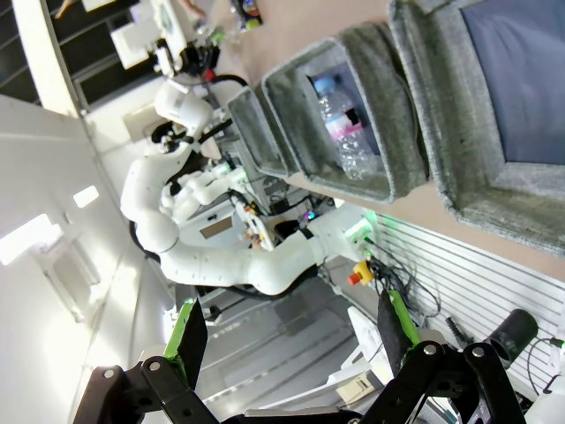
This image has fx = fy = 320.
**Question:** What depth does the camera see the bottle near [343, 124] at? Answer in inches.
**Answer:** 17.9

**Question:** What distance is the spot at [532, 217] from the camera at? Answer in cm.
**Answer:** 21.5

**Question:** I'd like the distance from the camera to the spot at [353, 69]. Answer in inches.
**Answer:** 12.6

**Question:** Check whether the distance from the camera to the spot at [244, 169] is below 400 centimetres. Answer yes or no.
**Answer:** Yes.

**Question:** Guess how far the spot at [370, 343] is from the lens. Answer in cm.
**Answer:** 109.8

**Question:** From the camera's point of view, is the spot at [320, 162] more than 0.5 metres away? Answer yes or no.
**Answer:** Yes.

